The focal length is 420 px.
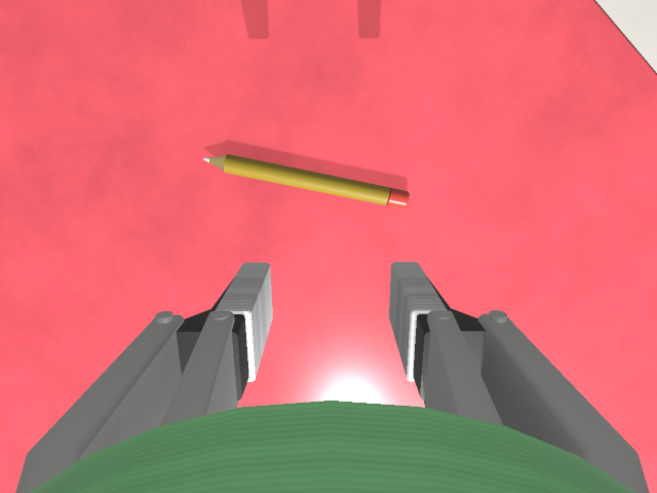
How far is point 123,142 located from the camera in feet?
0.836

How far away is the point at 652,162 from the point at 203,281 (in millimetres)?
295

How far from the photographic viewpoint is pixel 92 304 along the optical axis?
0.285 metres

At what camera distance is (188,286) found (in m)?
0.281

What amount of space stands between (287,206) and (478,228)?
0.406 ft

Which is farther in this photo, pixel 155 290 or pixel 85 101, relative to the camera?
pixel 155 290

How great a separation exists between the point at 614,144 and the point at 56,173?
13.57 inches

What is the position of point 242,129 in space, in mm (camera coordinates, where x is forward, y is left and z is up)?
(252, 52, 71)

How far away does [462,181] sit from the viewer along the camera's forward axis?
0.260 metres

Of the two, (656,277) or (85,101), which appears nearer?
(85,101)

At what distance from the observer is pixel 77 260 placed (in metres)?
0.276

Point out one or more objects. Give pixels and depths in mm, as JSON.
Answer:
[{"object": "marker", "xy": [311, 180], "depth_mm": 250}]

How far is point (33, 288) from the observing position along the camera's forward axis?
0.925ft

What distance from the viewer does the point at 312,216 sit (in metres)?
0.267

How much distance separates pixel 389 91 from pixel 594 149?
131 mm

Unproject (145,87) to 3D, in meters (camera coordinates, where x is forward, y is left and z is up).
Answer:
(0.246, 0.108, 0.094)

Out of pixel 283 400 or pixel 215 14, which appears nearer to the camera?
pixel 215 14

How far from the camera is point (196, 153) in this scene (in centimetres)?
25.6
